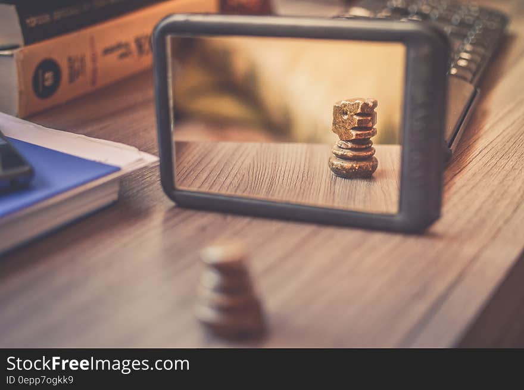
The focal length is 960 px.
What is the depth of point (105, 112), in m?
0.738
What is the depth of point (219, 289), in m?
0.454
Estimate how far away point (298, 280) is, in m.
0.495
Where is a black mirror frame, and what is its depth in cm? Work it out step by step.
Position in the image: (412, 119)
Opposite edges: (155, 86), (441, 136)
Size in pixels = sqrt((441 - 155)^2 + (136 - 86)^2) = 290 px
Actual size ≈ 15.5 cm
Distance from the camera = focal length * actual size / size in pixels = 960 * 15.5 / 290 = 51.3 cm
